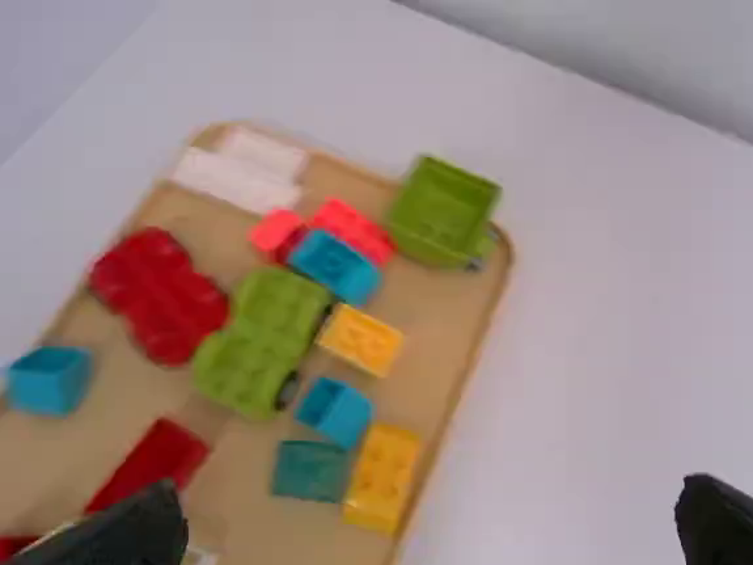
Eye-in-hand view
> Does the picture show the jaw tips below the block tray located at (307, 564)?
No.
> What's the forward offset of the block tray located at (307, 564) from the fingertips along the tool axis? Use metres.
0.136 m.
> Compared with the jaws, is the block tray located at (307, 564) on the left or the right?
Left.
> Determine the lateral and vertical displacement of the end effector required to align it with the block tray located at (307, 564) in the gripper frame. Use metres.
0.073 m left, 0.189 m down.
